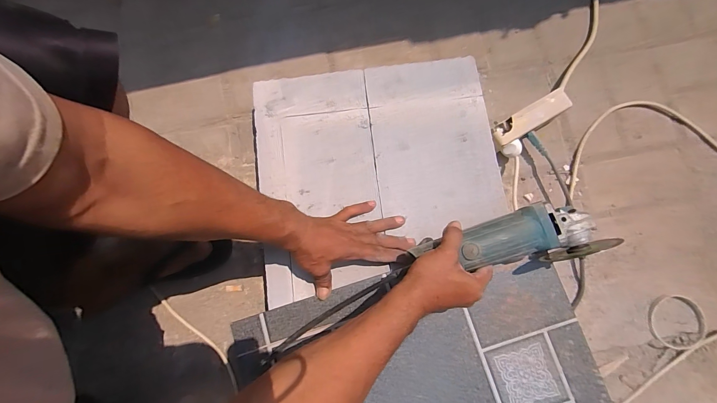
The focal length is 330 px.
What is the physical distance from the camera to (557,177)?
63.8 centimetres

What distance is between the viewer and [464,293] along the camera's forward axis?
0.411 meters

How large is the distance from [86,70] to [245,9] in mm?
534

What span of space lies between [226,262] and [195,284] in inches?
2.73

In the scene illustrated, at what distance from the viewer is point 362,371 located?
0.335 m

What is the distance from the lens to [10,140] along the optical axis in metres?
0.186

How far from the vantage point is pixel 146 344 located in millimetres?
576

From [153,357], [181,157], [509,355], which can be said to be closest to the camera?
[181,157]

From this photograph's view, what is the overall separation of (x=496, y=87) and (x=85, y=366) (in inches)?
35.20

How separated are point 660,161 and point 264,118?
75.5 centimetres

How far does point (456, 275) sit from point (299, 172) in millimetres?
300

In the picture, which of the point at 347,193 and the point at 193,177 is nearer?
the point at 193,177

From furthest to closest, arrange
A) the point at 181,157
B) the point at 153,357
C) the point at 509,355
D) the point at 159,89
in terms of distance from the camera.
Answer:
the point at 159,89, the point at 153,357, the point at 509,355, the point at 181,157

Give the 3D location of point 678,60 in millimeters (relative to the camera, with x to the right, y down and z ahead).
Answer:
(659, -291, 677)

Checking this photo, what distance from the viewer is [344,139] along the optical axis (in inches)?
22.28

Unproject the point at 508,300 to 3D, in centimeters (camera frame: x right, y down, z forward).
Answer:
(23.0, 15.1, 50.4)

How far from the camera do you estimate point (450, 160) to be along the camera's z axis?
55.8 centimetres

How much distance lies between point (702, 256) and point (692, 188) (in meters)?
0.129

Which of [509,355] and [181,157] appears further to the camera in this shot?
[509,355]

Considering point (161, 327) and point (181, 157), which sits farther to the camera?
point (161, 327)

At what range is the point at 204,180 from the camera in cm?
32.4

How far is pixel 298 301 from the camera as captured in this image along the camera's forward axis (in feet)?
1.679

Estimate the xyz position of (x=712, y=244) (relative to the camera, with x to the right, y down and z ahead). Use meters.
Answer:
(0.646, 0.078, 0.601)
